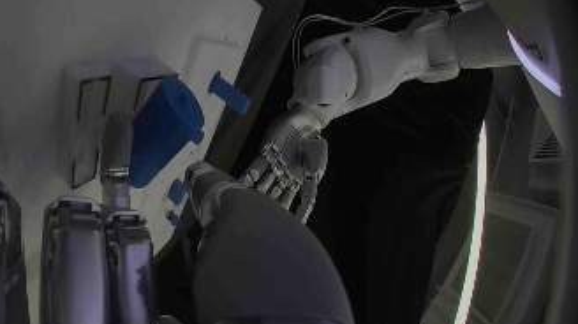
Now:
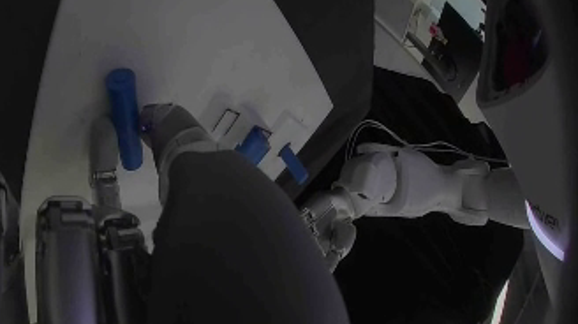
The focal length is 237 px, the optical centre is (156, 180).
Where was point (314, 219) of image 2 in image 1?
[278, 151]
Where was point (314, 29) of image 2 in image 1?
out of view
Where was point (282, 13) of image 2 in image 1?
out of view
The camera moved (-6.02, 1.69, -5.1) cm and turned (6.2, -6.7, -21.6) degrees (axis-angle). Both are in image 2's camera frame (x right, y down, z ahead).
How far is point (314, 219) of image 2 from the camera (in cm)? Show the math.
Match in image 1: (278, 151)
Lens distortion: too large to triangulate
Depth ~ 36.5 cm
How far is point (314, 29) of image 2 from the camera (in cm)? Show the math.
Match in image 1: out of view, so can't triangulate
Depth ~ 18.0 cm
